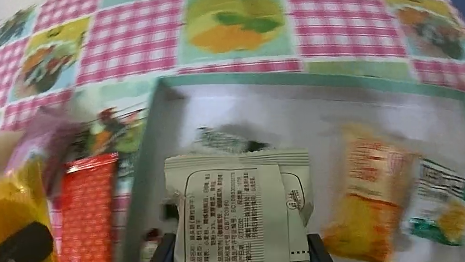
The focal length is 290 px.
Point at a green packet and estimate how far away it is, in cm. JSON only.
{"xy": [247, 206], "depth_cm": 10.6}
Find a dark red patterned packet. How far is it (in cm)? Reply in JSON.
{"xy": [88, 178], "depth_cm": 23.3}
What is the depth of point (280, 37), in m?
0.278
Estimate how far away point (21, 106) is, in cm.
28.7
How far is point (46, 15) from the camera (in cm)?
33.8
